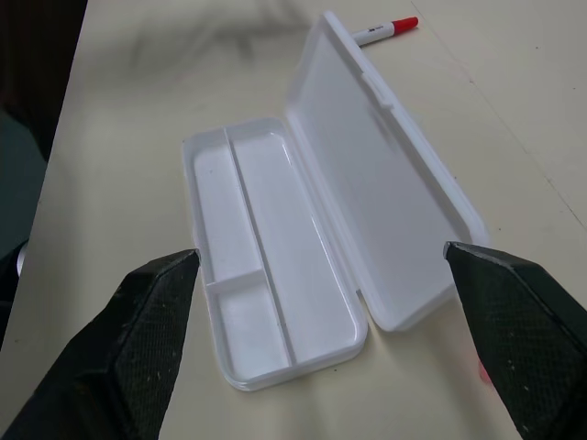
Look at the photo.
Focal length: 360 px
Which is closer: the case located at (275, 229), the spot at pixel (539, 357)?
Going with the spot at pixel (539, 357).

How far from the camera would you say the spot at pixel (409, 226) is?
Somewhere near 0.173 m.

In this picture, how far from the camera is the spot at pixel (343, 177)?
Roughly 0.226 m from the viewpoint.

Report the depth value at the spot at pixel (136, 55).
About 0.369 m from the camera.

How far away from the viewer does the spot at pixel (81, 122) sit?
Somewhere near 0.318 m.

